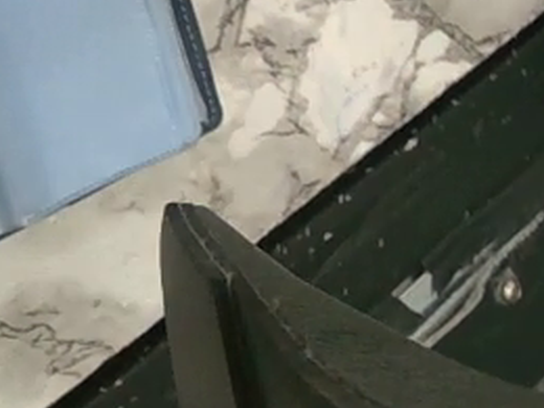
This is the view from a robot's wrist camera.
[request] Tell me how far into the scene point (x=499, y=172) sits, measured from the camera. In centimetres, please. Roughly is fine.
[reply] 37 centimetres.
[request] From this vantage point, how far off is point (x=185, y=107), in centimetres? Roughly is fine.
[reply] 26 centimetres.
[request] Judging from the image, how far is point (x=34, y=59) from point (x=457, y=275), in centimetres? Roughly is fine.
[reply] 20 centimetres.
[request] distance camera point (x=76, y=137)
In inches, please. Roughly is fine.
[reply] 9 inches.
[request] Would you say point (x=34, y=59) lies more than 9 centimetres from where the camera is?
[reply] Yes.
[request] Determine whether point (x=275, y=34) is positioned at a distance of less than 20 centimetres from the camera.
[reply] No.
